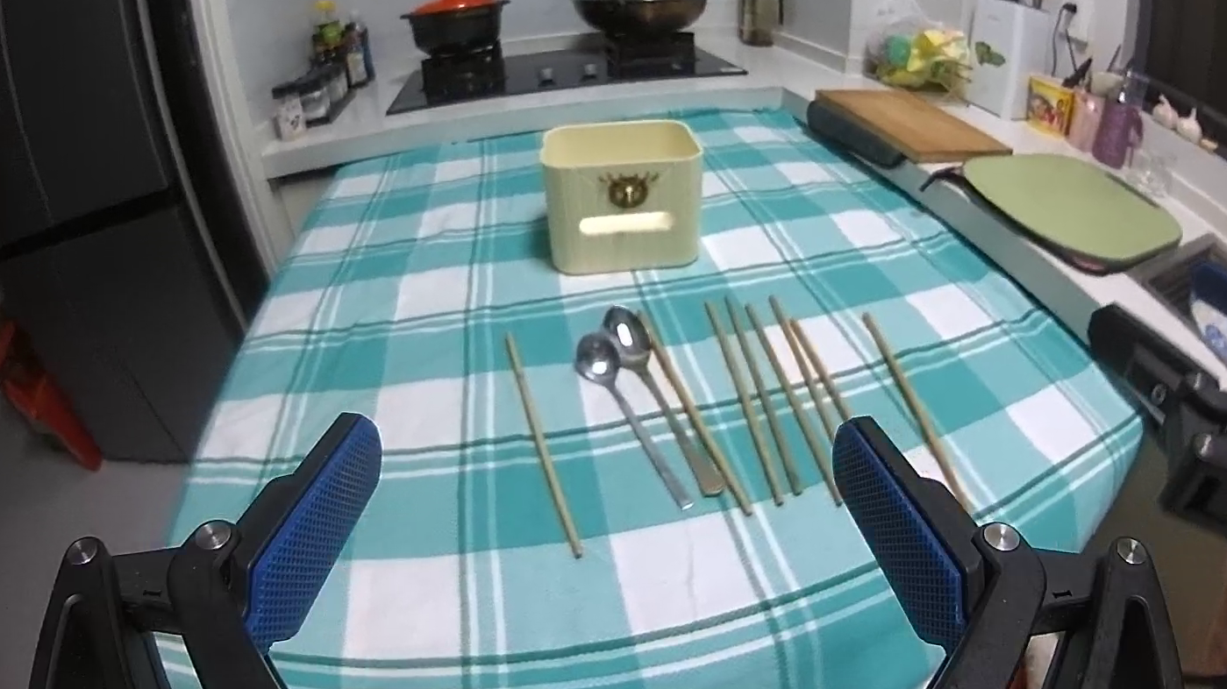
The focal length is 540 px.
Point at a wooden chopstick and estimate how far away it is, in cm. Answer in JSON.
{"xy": [546, 462], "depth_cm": 36.5}
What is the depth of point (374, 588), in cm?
27.5
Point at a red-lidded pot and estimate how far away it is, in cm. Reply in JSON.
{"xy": [454, 23], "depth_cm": 102.7}
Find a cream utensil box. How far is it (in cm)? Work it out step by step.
Location: (619, 186)
Endpoints: (547, 202), (700, 189)
Size in the image = sqrt((700 - 547)**2 + (202 - 189)**2) = 154 px
Real size ~ 15.2 cm
Depth = focal length * real size / size in the image = 540 * 15.2 / 154 = 53.3 cm
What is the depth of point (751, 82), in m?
1.005
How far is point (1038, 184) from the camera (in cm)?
55.0
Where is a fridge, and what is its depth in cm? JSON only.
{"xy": [157, 351], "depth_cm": 94.3}
